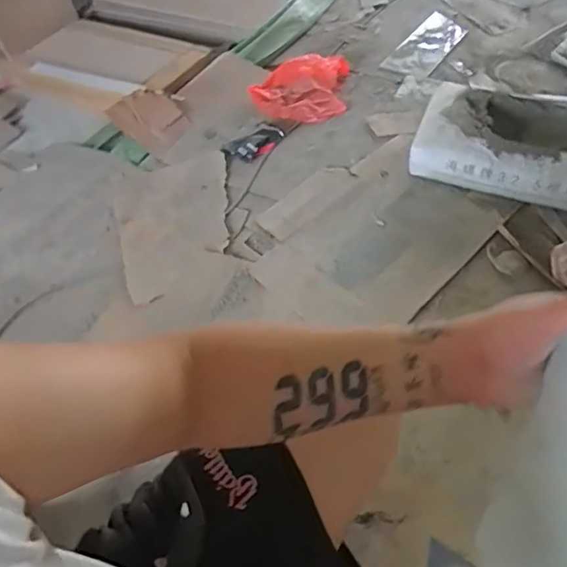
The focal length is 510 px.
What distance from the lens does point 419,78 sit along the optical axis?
1.83 m

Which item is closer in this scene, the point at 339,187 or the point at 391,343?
the point at 391,343

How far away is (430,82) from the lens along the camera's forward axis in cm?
179.9

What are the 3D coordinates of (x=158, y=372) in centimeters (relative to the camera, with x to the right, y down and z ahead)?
(-8.6, 5.9, 36.9)

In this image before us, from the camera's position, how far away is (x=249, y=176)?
1.57 m

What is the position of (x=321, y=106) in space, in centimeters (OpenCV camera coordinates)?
(13.3, -63.0, 175.4)

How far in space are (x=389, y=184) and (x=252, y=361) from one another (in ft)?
3.94

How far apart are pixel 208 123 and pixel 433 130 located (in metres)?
0.75

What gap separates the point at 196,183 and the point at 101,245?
0.33 meters

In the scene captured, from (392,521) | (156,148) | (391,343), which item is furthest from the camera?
(156,148)

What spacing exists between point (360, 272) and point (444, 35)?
1.35 m

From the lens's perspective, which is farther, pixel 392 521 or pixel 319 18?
pixel 319 18

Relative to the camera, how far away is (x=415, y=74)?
1.85 m

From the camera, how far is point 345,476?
616mm

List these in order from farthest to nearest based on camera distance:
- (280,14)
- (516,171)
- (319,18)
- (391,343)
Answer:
(319,18), (280,14), (516,171), (391,343)

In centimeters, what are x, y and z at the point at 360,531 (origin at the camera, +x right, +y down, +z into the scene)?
(13.9, 43.5, 97.0)

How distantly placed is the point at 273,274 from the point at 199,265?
0.20 m

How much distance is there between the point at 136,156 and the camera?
5.511ft

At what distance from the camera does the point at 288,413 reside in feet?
1.33

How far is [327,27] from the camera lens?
7.317 feet

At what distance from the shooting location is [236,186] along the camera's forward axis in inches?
60.91

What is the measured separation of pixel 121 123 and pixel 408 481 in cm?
137.4

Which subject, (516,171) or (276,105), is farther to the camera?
(276,105)
